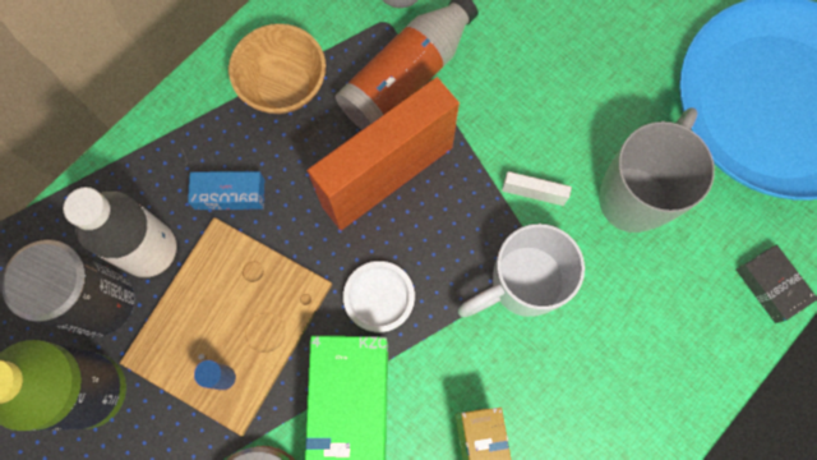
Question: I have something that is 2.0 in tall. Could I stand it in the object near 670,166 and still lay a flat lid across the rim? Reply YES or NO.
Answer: YES

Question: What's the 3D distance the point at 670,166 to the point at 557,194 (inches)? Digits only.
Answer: 4.4

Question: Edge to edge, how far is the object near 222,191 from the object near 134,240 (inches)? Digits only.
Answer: 1.2

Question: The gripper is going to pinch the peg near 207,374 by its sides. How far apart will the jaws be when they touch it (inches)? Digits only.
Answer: 0.9

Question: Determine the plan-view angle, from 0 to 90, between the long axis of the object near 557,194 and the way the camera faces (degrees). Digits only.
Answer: 76

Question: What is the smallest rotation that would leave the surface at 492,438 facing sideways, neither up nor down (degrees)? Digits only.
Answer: 90

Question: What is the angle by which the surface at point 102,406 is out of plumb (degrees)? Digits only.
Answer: 0

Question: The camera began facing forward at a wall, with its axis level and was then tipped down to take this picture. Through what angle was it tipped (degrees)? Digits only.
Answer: 75

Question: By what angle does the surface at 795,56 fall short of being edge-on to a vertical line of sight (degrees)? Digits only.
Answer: 90

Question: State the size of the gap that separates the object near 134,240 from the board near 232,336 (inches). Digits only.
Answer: 0.4

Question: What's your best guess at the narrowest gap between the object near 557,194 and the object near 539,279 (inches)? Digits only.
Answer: 1.9

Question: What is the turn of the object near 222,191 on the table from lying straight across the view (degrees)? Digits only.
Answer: 1

